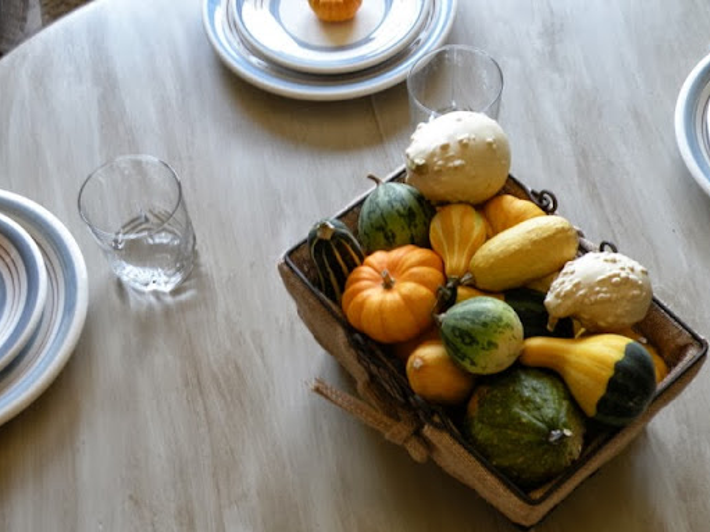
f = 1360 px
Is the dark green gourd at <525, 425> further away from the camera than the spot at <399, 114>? No
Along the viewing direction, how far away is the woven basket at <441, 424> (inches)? About 41.4 in from the camera.
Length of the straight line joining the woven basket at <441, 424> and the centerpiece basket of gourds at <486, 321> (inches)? 3.5 in or so.
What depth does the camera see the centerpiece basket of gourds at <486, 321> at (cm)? It's about 102.7 cm away.
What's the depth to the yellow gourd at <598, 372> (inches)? Close to 40.5 in.
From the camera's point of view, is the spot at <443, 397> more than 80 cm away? Yes
